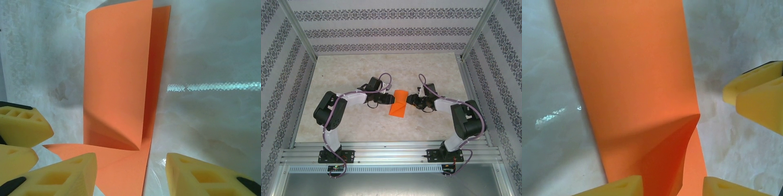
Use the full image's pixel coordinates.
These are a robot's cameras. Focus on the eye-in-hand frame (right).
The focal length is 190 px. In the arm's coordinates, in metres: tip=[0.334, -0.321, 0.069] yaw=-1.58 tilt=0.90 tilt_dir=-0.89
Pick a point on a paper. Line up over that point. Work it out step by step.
Paper: pixel (632, 72)
Spot straight below the gripper: (621, 168)
Gap right in the image ≈ 0.005 m
Gap up in the image ≈ 0.069 m
Image right, in the arm's axes = (cos(yaw), sin(yaw)) = (cos(-1.58), sin(-1.58)) = (-0.009, -1.000)
Image up, in the arm's axes = (-sin(yaw), cos(yaw)) = (1.000, -0.009)
Move = gap right × image right + gap up × image up = 0.005 × (-0.009, -1.000) + 0.069 × (1.000, -0.009) = (0.069, -0.006) m
Goal = tip + move = (0.334, -0.321) + (0.069, -0.006) = (0.403, -0.327) m
Distance to move = √(0.069² + (-0.006)²) = 0.069 m
Lined up before moving (within 0.02 m)? 0.069 ≥ 0.02, so no
